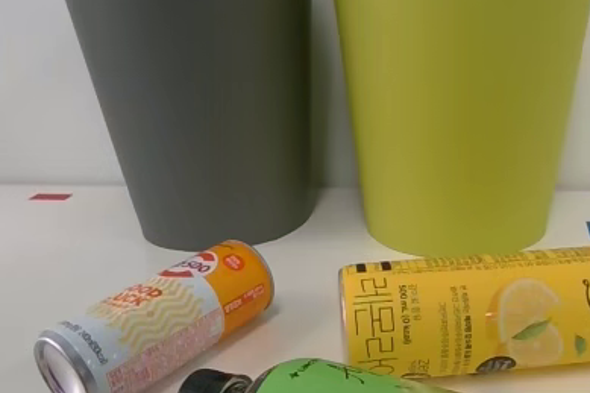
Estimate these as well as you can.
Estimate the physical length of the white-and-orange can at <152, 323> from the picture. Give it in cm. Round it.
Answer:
That's around 14 cm.
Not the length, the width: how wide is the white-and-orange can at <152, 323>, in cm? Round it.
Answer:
It's about 5 cm across.
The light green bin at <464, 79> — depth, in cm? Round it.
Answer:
Roughly 39 cm.
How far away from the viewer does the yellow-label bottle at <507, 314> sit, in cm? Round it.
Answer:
Close to 30 cm.
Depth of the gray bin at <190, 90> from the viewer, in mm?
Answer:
432 mm or so.
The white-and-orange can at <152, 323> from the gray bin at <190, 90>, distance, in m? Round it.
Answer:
My estimate is 0.20 m.
